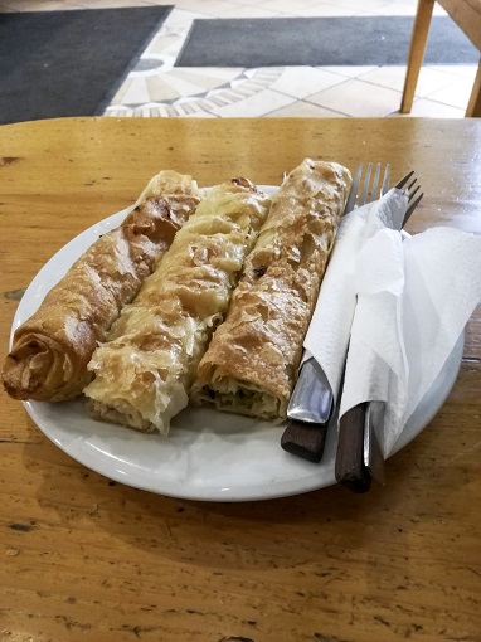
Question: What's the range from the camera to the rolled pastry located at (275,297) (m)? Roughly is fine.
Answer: 0.54 meters

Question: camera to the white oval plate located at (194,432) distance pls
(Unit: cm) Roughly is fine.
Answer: 49 centimeters

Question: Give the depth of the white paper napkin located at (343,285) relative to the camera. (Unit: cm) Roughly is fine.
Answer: 54 centimeters

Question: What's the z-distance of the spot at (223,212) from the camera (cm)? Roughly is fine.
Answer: 62 centimeters

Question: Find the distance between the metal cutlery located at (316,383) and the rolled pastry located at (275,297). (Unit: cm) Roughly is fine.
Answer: 7 centimeters

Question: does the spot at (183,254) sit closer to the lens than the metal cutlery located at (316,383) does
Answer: Nope

